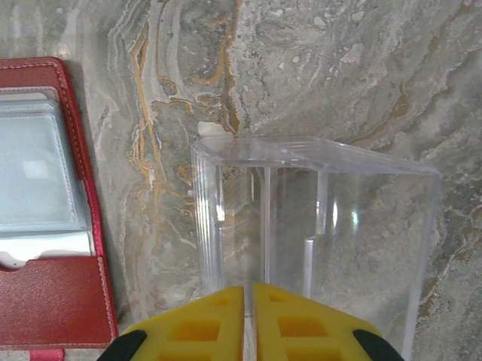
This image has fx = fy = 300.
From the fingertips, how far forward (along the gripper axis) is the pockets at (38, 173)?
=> about 59 millimetres
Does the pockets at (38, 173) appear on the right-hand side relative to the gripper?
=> no
